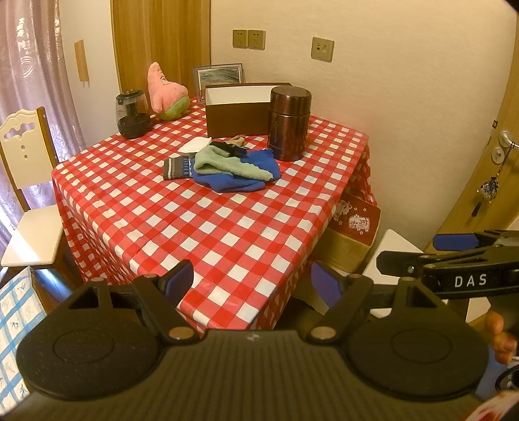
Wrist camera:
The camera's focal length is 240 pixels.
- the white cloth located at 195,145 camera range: 62.6 centimetres
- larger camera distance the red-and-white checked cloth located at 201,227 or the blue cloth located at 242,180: The blue cloth
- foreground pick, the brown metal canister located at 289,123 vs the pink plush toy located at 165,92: The brown metal canister
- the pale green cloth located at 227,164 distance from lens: 55.9 centimetres
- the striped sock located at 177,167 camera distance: 60.1 centimetres
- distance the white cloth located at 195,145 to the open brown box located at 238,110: 18.7 centimetres
